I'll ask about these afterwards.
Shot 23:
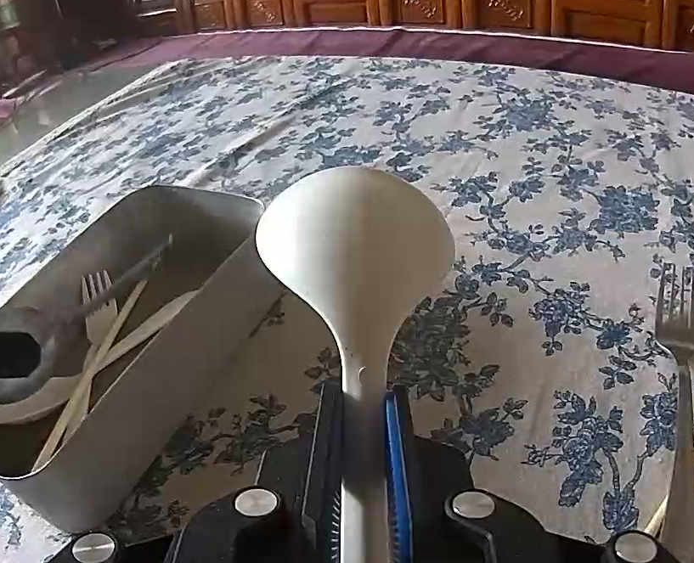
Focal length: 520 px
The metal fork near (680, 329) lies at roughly 9.8 in from the camera.
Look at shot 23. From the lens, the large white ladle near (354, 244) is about 5.3 in away.
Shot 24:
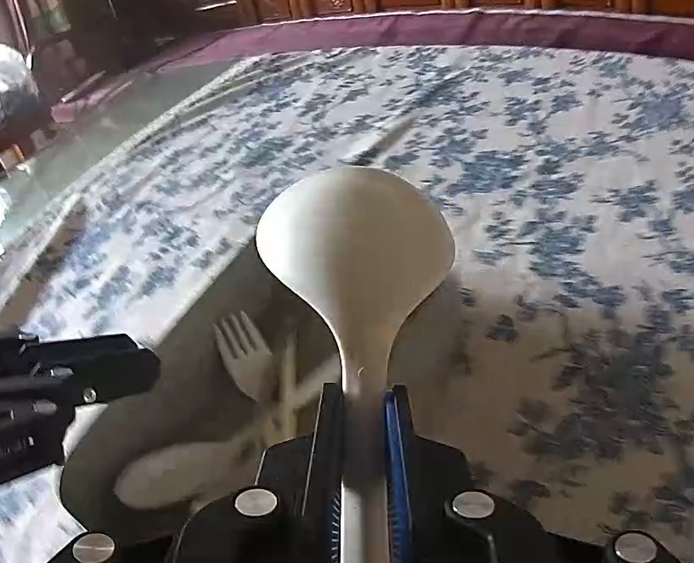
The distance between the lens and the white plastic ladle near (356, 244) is 5.1 in.
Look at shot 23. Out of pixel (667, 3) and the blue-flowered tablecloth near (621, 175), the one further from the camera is pixel (667, 3).
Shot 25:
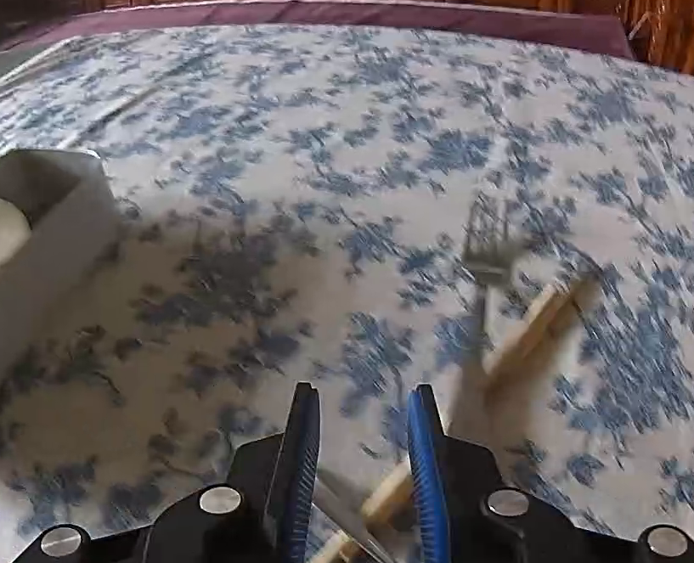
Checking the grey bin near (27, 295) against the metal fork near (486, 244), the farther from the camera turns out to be the metal fork.
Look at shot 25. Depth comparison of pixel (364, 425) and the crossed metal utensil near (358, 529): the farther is pixel (364, 425).
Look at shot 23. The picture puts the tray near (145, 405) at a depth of 8.8 in.
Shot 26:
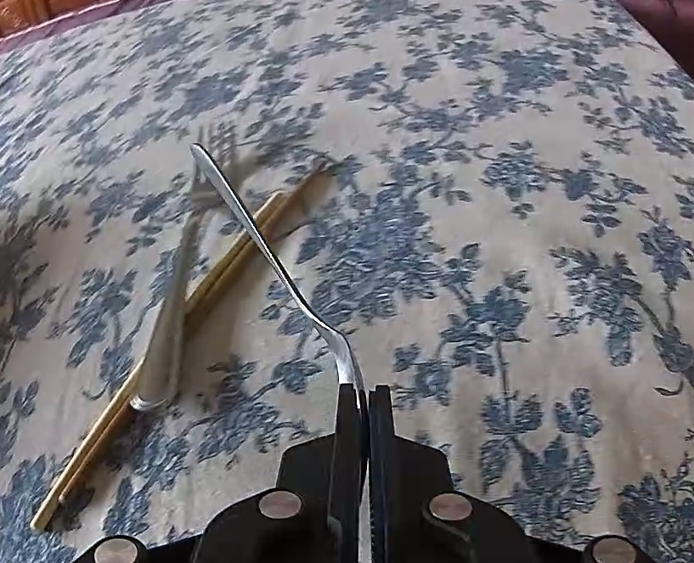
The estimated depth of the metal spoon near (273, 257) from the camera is 9.3 in.
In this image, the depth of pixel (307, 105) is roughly 12.9 in.
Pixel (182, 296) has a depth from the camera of 8.8 in.
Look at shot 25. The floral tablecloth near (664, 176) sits 13.7 in from the camera.
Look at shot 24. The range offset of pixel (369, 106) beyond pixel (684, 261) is 10.1 in.
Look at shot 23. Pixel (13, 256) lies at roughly 16.1 in from the camera.
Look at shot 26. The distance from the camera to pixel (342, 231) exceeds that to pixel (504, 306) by 1.6 in.
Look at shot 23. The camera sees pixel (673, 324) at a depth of 9.9 in.
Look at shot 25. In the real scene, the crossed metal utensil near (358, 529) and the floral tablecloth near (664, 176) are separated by 13.5 in, point to point.
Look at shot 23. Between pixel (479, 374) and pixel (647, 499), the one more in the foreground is pixel (647, 499).
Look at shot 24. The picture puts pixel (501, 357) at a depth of 10.3 in.
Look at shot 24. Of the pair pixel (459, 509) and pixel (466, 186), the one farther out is pixel (466, 186).
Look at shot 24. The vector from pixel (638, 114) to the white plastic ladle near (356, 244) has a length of 15.9 in.
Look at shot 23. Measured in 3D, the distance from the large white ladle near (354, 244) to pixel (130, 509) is 7.0 in.
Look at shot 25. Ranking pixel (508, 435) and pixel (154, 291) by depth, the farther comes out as pixel (154, 291).
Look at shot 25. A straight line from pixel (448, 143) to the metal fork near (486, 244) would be 4.8 in long.
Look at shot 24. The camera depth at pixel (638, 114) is 15.9 in.
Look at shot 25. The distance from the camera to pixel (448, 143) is 15.3 in.
